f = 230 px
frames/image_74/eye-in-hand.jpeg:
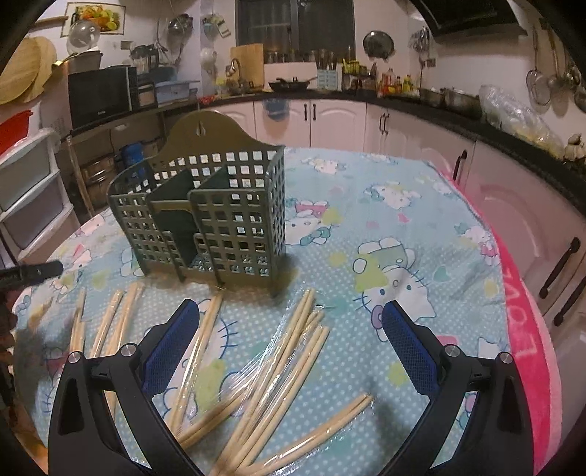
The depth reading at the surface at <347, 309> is 193 mm.
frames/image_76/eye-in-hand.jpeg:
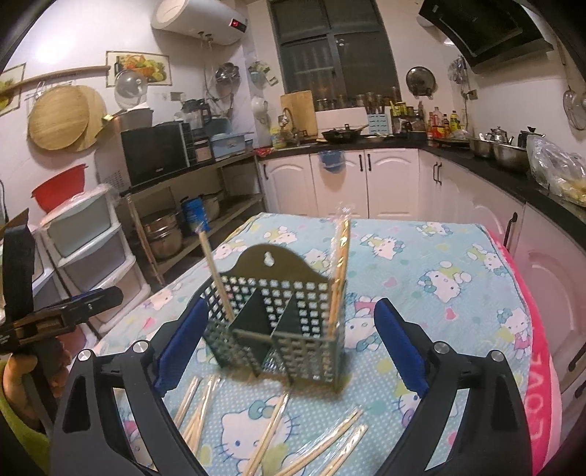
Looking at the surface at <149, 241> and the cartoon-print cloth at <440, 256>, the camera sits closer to the cartoon-print cloth at <440, 256>.
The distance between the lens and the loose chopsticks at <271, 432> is 184 mm.
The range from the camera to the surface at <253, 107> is 1777 mm.
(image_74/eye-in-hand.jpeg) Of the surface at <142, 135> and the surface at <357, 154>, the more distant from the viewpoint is the surface at <142, 135>.
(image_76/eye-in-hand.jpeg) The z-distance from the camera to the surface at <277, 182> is 1780 mm.
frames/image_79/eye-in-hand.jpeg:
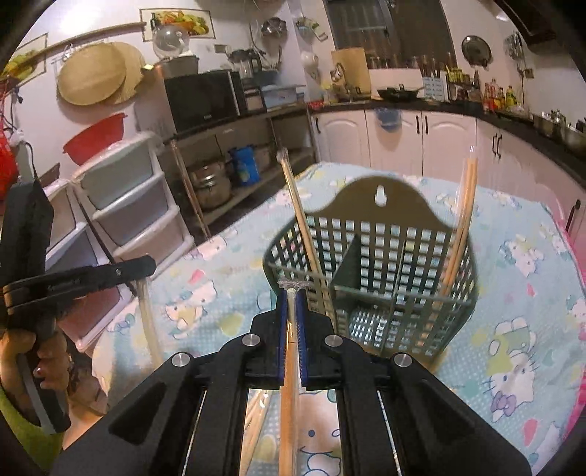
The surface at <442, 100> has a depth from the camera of 1266 mm.
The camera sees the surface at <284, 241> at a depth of 236 mm.
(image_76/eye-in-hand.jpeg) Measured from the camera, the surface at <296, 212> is 1868 mm away.
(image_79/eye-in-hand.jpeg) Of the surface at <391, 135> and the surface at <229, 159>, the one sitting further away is the surface at <391, 135>.
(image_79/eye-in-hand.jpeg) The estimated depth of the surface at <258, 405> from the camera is 181 mm.
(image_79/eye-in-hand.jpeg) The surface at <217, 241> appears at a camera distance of 455 mm.
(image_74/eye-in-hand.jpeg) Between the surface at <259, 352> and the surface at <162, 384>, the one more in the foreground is the surface at <162, 384>.
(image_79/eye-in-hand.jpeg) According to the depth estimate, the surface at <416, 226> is 180 mm from the camera.
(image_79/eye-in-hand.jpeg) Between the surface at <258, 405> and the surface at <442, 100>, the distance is 2135 mm.
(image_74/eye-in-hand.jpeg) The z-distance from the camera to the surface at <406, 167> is 506 mm.
